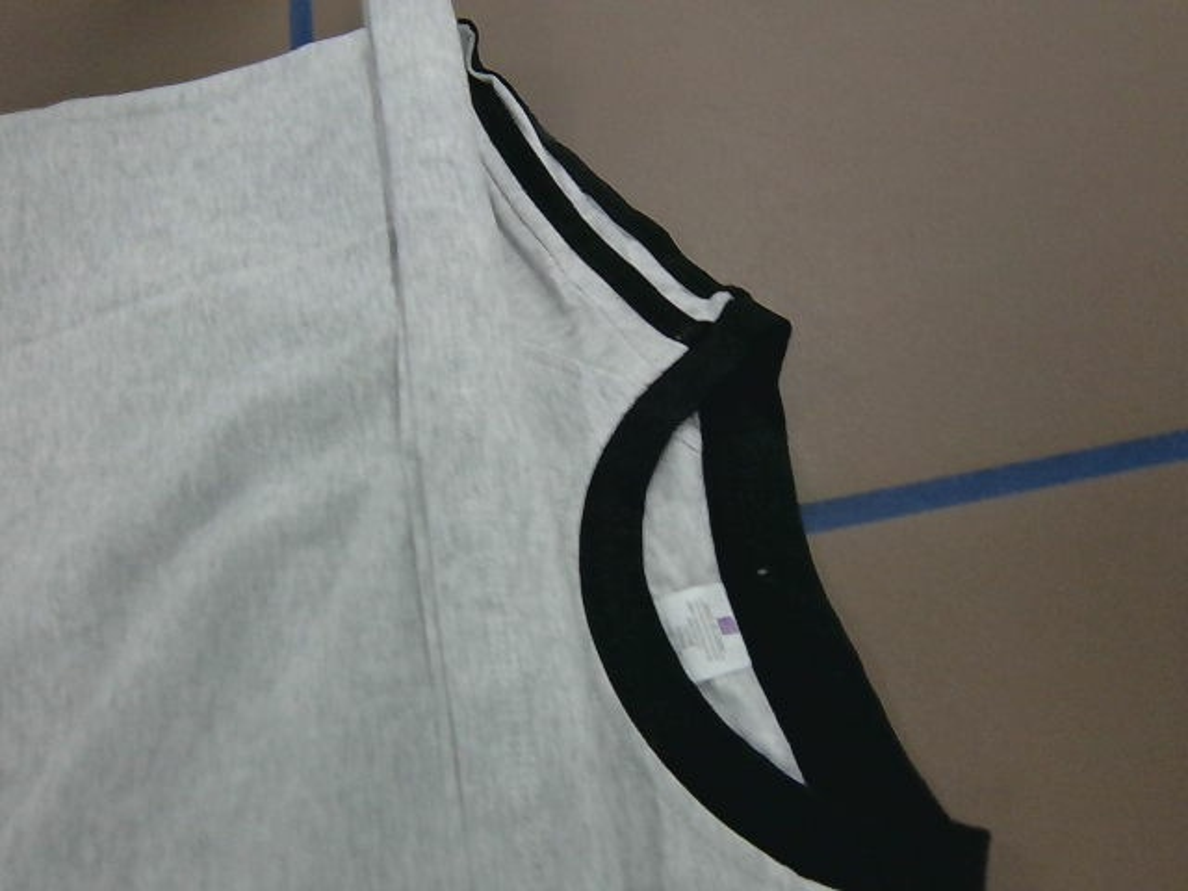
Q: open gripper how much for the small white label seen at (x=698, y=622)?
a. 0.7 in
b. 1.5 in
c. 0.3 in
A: a
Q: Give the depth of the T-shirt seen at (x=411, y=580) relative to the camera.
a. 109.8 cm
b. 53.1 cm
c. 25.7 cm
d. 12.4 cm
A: c
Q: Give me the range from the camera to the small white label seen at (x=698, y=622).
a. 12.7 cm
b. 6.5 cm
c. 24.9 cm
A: c
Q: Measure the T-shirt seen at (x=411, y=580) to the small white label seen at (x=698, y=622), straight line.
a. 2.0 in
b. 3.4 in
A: b
